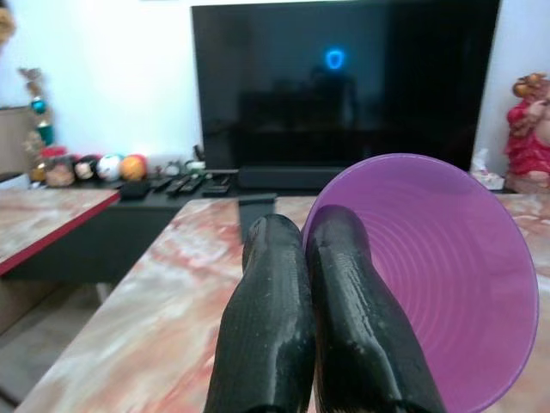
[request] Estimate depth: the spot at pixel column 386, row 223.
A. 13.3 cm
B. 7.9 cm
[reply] A.
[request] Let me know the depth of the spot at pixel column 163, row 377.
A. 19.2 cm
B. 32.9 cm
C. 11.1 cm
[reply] B.
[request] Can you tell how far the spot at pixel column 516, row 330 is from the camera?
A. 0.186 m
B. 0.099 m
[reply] B.
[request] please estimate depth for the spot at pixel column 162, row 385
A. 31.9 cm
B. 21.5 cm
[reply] A.
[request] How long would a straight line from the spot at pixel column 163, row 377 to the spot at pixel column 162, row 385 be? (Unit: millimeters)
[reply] 10 mm.
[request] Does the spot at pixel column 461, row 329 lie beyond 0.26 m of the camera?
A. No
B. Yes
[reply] A.
